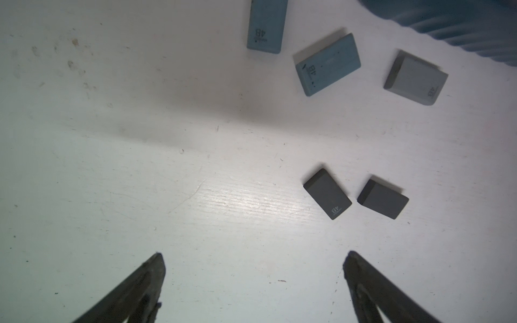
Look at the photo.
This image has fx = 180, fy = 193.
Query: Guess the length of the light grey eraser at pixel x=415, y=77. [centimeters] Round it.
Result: around 5 cm
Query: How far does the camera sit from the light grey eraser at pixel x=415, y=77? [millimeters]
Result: around 146 mm
